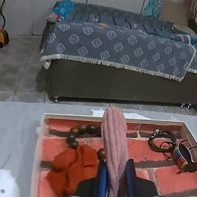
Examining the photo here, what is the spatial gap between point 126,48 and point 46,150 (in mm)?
1291

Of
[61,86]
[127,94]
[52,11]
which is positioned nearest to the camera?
[61,86]

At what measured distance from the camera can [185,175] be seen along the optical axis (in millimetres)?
328

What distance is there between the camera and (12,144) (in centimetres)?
32.6

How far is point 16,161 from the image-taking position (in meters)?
0.299

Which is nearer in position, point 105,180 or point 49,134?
point 105,180

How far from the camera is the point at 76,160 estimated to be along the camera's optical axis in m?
0.289

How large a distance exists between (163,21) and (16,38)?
2.661 metres

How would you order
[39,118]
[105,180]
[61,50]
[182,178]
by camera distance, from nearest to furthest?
[105,180] → [182,178] → [39,118] → [61,50]

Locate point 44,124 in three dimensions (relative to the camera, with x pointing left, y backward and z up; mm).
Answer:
(110, -366, -50)

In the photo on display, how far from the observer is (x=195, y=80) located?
5.823ft

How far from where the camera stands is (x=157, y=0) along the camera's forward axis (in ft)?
10.193

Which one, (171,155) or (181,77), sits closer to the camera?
(171,155)

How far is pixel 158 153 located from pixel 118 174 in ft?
0.980

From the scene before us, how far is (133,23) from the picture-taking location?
273.1cm

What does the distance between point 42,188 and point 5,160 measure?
86 millimetres

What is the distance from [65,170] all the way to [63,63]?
128.8cm

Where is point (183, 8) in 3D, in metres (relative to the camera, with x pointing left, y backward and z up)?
(-1.644, -3.181, 1.834)

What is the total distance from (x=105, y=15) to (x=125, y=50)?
5.460ft

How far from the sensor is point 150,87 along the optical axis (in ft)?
5.745

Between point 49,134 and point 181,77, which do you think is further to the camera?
point 181,77

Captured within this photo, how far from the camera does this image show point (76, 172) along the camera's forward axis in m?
0.258

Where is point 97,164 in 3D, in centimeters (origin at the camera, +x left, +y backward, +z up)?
(0.3, -29.9, -10.9)
